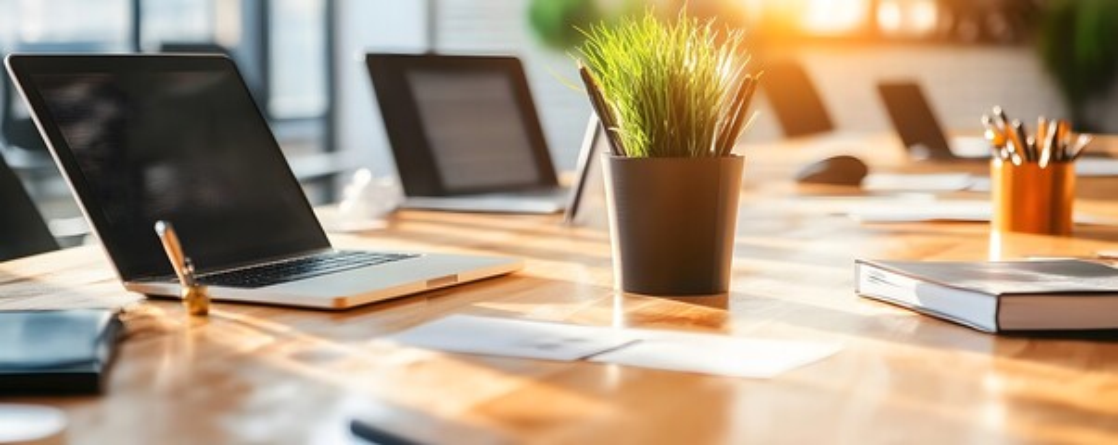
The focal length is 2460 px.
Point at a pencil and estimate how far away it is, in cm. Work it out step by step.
Pixel: (601, 110)
Edges: (581, 63), (622, 154)
Apparent size = √((622 - 581)² + (154 - 63)²) = 100 px
Real size ≈ 7.5 cm
Distance = focal length · real size / apparent size = 2460 · 7.5 / 100 = 184.5 cm
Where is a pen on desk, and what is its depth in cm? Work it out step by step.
Pixel: (184, 269)
Edges: (160, 221), (203, 314)
Apparent size = √((203 - 160)² + (314 - 221)²) = 102 px
Real size ≈ 7.1 cm
Distance = focal length · real size / apparent size = 2460 · 7.1 / 102 = 171.2 cm
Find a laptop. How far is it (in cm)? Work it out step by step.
Pixel: (464, 134)
Edges: (368, 54), (557, 212)
Apparent size = √((557 - 368)² + (212 - 54)²) = 246 px
Real size ≈ 28.1 cm
Distance = focal length · real size / apparent size = 2460 · 28.1 / 246 = 281.0 cm
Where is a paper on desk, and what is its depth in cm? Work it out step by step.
Pixel: (616, 345)
Edges: (390, 338), (831, 353)
Apparent size = √((831 - 390)² + (353 - 338)²) = 441 px
Real size ≈ 28.8 cm
Distance = focal length · real size / apparent size = 2460 · 28.8 / 441 = 160.7 cm
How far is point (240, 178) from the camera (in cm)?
199.3
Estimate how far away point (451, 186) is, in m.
2.73
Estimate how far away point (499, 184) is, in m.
2.84
